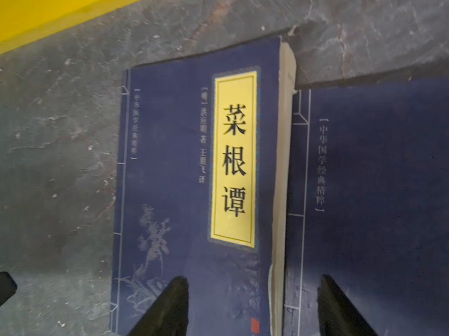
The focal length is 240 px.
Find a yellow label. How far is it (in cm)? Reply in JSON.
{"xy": [234, 180], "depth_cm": 13.9}
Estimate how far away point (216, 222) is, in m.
0.146
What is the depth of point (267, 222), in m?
0.130
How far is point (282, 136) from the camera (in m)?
0.127
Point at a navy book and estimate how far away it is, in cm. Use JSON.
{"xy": [200, 198], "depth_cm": 15.1}
